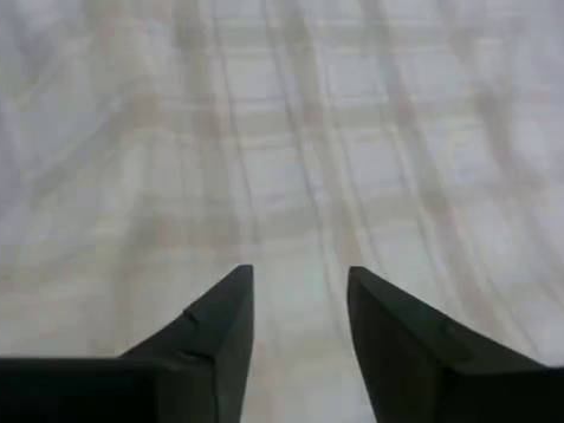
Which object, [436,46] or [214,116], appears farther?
[436,46]

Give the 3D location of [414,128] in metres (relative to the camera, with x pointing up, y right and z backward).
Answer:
(0.063, 0.099, -0.292)

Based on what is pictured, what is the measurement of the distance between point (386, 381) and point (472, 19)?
37.6cm

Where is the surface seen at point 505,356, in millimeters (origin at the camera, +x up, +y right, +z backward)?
(-23, 36, -62)

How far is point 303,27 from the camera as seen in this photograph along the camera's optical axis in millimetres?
298

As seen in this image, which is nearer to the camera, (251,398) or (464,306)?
(251,398)

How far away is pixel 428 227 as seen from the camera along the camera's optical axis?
26.5cm

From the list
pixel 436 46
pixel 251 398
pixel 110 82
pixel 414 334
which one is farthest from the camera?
pixel 436 46

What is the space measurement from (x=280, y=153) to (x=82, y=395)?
22.9 centimetres

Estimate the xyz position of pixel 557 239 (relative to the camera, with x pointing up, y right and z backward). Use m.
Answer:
(-0.021, 0.205, -0.290)

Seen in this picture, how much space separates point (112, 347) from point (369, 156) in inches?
7.88

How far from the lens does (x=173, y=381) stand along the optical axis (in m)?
0.035

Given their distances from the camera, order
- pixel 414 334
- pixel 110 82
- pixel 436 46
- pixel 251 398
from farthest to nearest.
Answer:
pixel 436 46 > pixel 110 82 > pixel 251 398 > pixel 414 334

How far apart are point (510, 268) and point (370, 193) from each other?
112 mm

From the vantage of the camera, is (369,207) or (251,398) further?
(369,207)

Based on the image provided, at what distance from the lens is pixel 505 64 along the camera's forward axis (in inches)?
13.54

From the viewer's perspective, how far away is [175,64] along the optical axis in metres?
0.258

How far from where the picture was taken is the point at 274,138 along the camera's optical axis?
10.15 inches

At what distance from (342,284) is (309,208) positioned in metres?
0.051

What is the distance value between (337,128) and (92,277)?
0.604ft

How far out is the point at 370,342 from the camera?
88 millimetres

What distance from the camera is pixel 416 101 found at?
302 mm

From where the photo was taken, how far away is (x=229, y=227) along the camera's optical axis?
23.0 centimetres
